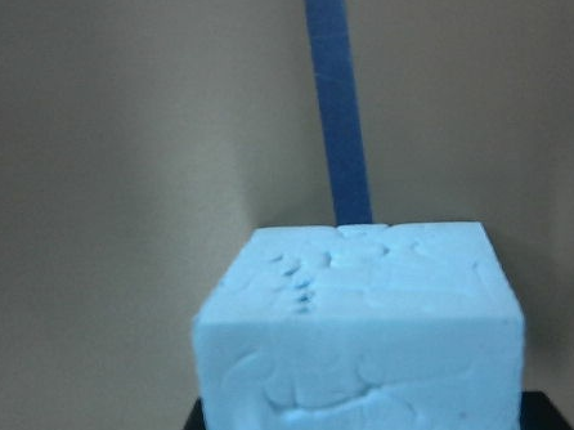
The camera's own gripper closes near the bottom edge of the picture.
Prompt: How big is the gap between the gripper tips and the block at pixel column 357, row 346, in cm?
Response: 6

